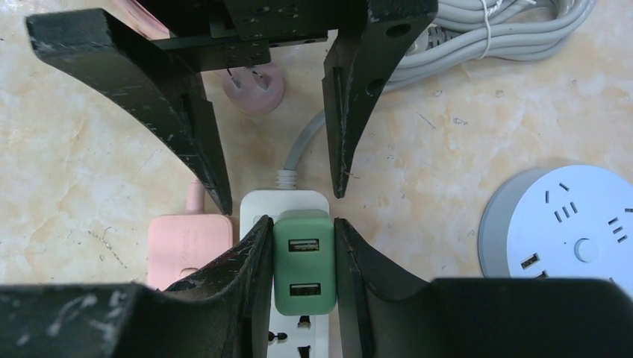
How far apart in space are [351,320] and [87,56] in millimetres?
94

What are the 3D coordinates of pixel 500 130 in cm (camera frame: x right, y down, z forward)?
(13.2, -3.7, 23.1)

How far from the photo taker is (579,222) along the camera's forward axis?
0.658 ft

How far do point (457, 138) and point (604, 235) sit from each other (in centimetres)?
10.8

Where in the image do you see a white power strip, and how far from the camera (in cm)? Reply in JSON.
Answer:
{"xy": [287, 201], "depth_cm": 17.4}

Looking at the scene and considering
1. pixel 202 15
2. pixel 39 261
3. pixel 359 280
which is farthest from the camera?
pixel 39 261

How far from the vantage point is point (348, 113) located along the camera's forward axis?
0.14 meters

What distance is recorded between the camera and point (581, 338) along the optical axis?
1.26 inches

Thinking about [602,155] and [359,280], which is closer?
[359,280]

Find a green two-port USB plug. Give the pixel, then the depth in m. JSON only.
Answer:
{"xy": [302, 275], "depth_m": 0.127}

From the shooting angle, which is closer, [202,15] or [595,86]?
[202,15]

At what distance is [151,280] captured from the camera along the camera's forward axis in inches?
6.66

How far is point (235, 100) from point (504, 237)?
0.19m

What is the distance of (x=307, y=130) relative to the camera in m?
0.21

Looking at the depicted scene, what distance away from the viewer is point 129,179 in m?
0.20

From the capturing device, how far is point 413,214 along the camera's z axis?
0.719 ft

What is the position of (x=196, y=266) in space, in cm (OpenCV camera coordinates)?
(-6.5, 4.6, 17.4)

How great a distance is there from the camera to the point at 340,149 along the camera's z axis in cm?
15.6

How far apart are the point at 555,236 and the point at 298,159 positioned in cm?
16.7
